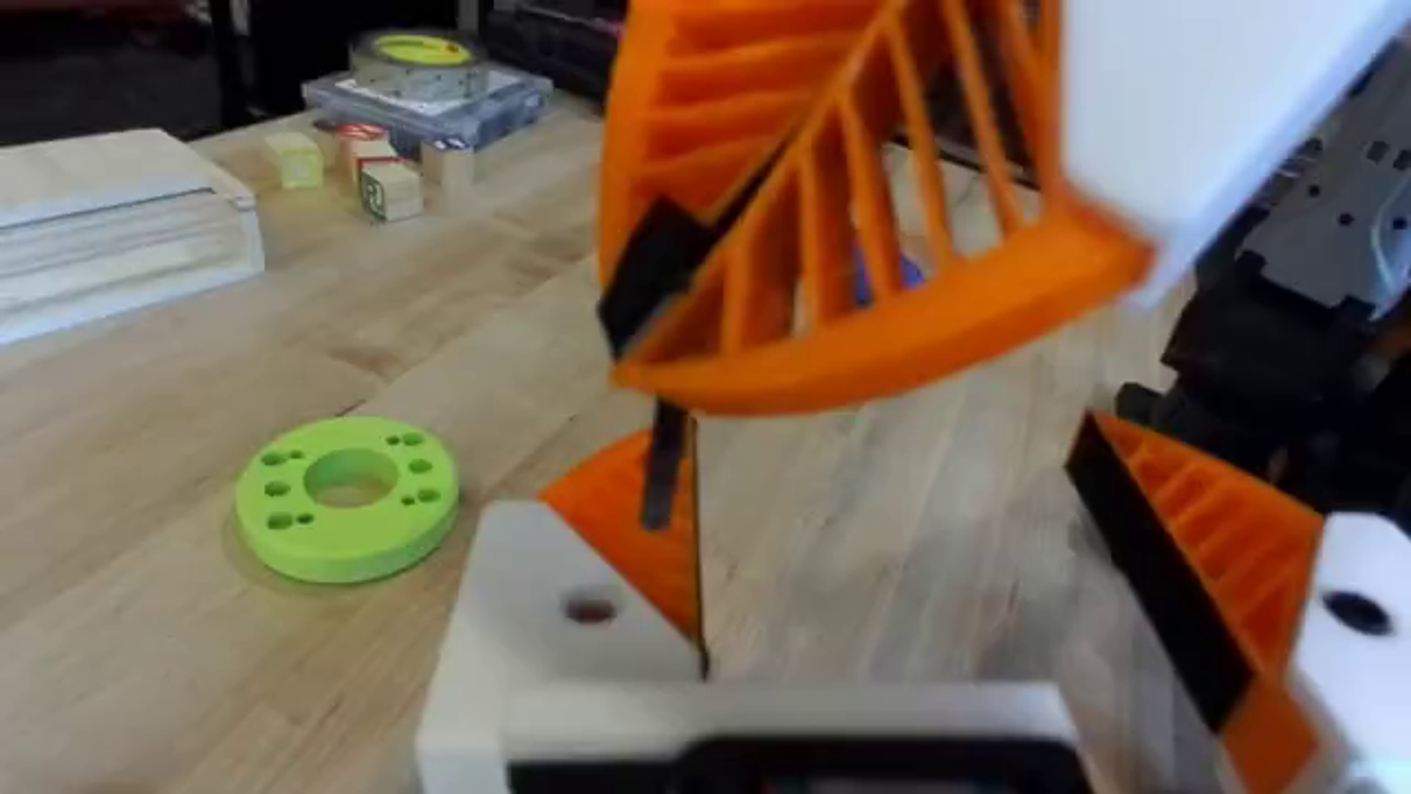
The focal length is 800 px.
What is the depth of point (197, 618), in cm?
30.3
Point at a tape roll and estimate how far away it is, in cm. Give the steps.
Location: (419, 65)
Edge pixels: (353, 65), (479, 65)
Apparent span = 479 - 353 = 126 px
Physical span ≈ 10.2 cm
Distance = focal length * physical span / apparent span = 800 * 10.2 / 126 = 64.8 cm
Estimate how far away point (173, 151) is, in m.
0.48
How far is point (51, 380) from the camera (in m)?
0.39
